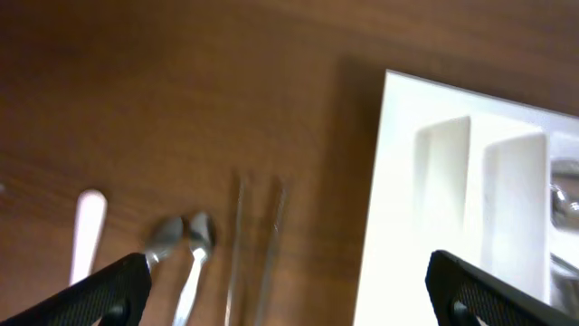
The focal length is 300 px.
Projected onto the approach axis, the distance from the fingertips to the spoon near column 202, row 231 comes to 149 mm.
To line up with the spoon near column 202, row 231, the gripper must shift left.
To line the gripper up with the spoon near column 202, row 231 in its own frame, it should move 83 mm left and 107 mm down.
